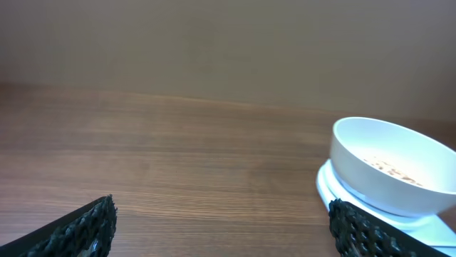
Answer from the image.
State the distance between the gripper fingertips and the white bowl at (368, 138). [mm] 365 mm
State the distance between the gripper fingertips and the white kitchen scale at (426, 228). [mm] 334 mm
